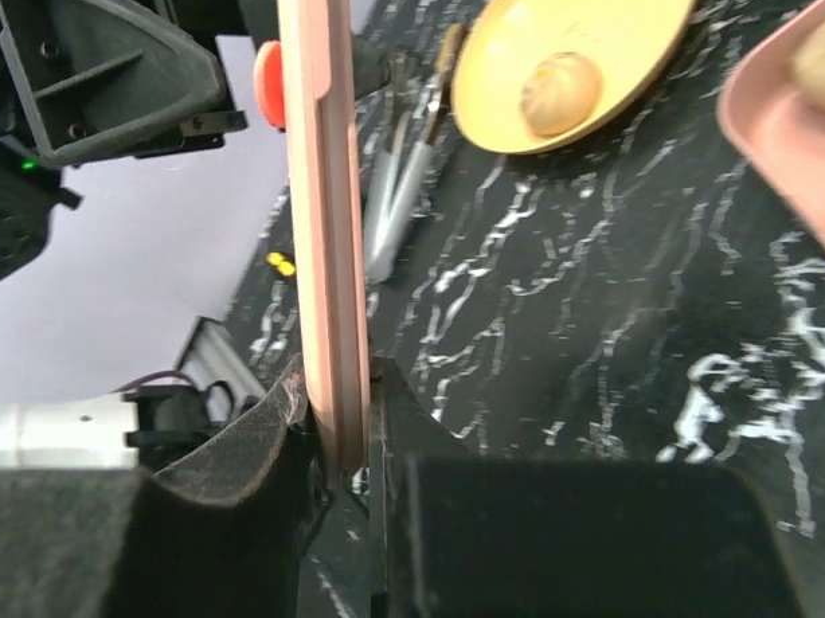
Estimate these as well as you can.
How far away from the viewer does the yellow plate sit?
42.2 centimetres
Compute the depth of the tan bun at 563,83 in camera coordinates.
39.7 centimetres
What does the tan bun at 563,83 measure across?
5.8 centimetres
